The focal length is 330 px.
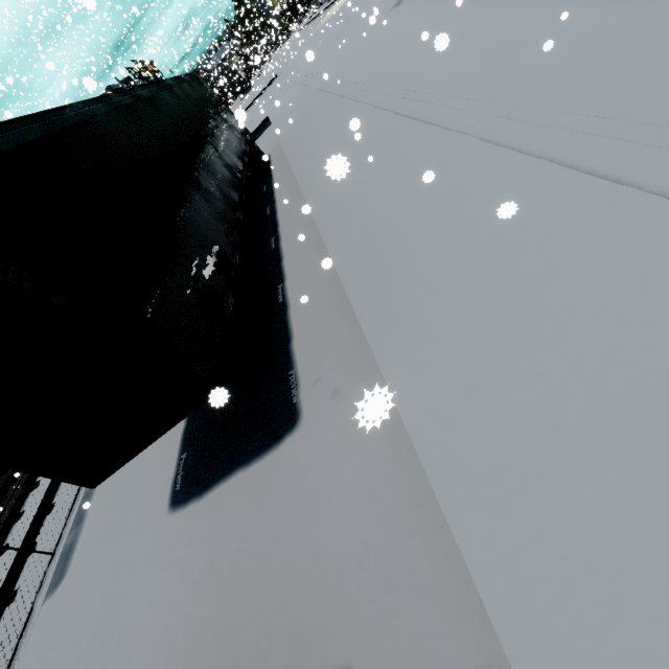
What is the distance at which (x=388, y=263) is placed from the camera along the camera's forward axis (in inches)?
162

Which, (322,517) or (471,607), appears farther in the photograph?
(322,517)

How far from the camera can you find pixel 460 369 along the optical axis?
107 inches

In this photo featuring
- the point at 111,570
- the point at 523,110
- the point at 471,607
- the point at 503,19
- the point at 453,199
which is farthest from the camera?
the point at 503,19

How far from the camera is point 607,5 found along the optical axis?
463cm

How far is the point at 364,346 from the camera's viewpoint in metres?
4.31

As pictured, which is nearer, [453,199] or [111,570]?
[453,199]

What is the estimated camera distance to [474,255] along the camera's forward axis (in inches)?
129

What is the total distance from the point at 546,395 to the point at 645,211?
1.59 m

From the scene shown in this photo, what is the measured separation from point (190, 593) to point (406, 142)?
282 inches

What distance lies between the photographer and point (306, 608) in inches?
115

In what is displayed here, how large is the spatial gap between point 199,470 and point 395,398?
376 centimetres

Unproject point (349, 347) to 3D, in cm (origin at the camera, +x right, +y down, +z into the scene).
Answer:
(20, 17, 448)

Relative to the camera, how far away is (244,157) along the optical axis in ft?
36.4

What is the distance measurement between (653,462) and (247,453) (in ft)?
13.8

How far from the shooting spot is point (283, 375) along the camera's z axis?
5.09 m

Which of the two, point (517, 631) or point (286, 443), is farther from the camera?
point (286, 443)

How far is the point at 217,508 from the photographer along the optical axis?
14.4 ft

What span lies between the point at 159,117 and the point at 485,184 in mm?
6740

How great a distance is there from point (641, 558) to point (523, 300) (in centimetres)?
173

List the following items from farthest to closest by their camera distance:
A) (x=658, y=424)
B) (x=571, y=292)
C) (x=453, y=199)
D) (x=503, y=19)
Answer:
(x=503, y=19), (x=453, y=199), (x=571, y=292), (x=658, y=424)

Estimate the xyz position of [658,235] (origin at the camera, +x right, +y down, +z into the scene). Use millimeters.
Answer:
(2227, -680, 2303)

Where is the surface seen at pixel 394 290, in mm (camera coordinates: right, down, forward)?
(678, -501, 3775)
